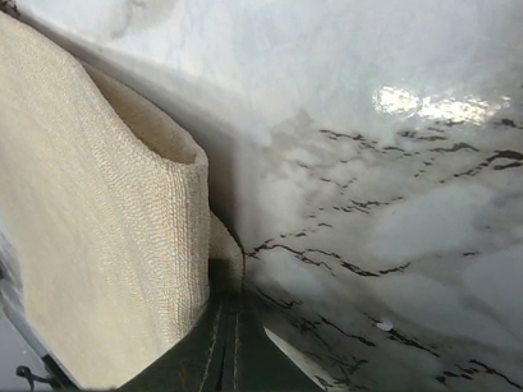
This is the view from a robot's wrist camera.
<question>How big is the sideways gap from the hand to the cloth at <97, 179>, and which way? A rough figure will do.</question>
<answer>The horizontal offset in the image from the tool tip to the cloth at <97, 179> is 0.05 m left.</answer>
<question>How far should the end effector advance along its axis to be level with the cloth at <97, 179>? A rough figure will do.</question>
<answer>Looking down the gripper's axis, the fingertips are behind the cloth at <97, 179> by 0.05 m.</answer>
